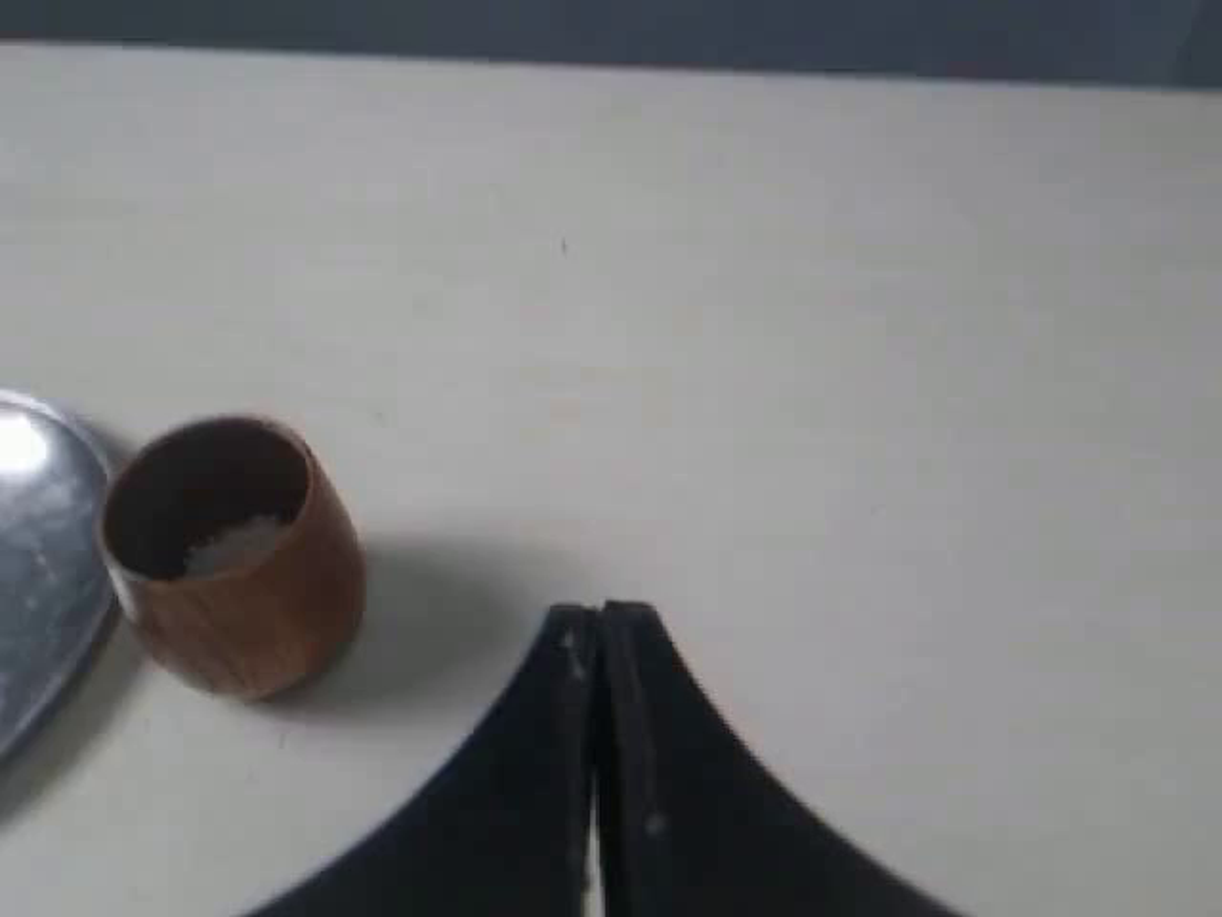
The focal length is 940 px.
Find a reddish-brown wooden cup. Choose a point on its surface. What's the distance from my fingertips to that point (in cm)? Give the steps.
Where the fingertips would meet: at (604, 669), depth ≈ 12.0 cm
Reddish-brown wooden cup: at (256, 625), depth ≈ 29.3 cm
Ahead = object depth - fingertip depth = 29.3 - 12.0 = 17.3 cm
Right of the fingertips ≈ -10.8 cm
Down from the fingertips ≈ 3.2 cm
Straight-line distance = √(ahead² + right² + down²) = √(17.3² + (-10.8)² + 3.2²) = 20.6 cm
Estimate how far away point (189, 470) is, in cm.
32.5
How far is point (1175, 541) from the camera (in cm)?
38.2
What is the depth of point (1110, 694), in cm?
33.9
